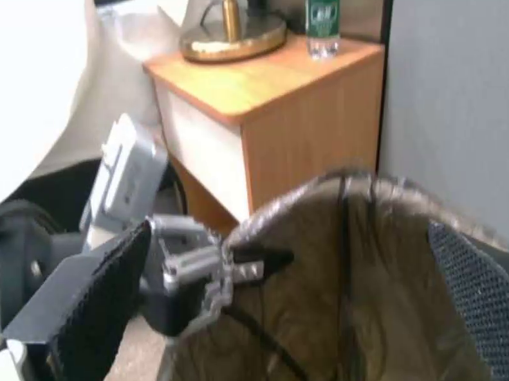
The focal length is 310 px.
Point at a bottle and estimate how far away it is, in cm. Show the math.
Position in the image: (318, 33)
Edges: (305, 27), (338, 27)
Size in the image = 338 - 305 = 33 px
Physical size ≈ 5.7 cm
Distance from the camera = focal length * physical size / size in the image = 310 * 5.7 / 33 = 53.5 cm
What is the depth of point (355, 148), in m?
0.612
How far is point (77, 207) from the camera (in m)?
0.723
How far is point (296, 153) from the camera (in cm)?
52.7
